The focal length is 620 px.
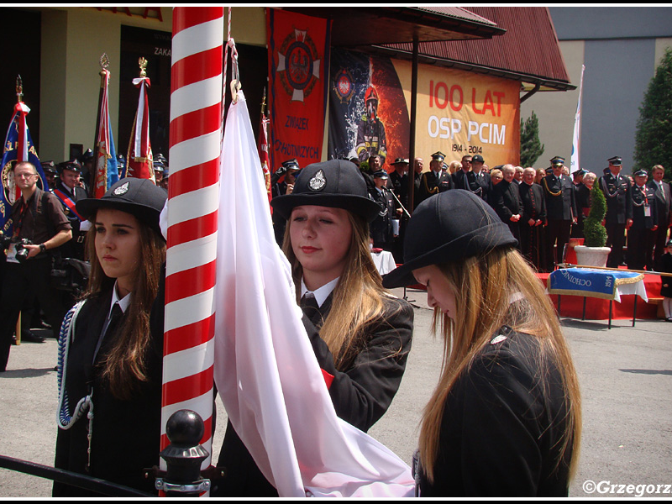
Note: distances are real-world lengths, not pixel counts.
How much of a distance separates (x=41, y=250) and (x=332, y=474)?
5749mm

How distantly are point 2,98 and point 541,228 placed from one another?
1272cm

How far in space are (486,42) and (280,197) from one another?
67.6ft

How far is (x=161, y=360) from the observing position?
2.11 meters

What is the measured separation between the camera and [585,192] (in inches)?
659

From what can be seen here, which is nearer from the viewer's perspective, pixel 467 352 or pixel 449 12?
pixel 467 352

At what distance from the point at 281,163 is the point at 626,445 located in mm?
10000

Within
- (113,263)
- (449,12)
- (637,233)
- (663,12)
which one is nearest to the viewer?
(113,263)

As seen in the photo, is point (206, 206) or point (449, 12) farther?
point (449, 12)

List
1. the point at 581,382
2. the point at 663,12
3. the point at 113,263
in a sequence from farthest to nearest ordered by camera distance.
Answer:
the point at 663,12 → the point at 581,382 → the point at 113,263

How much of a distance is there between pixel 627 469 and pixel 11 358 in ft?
20.0

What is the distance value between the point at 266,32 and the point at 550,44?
44.7 feet

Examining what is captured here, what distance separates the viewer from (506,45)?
21.9 metres

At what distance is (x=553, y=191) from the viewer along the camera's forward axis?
52.5ft

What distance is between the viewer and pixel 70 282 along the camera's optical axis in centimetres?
668

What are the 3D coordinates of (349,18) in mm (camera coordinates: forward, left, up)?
(13412, -298, 5046)

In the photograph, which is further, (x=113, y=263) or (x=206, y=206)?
(x=113, y=263)

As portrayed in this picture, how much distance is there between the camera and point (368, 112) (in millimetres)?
16982

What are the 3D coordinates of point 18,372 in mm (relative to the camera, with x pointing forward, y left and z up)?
(6219, 3195, -1214)

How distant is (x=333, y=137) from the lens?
1579 cm

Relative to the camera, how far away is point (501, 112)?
855 inches

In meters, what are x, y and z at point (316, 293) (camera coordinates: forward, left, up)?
(2.45, 0.08, -0.16)

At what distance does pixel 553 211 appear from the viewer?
15952mm
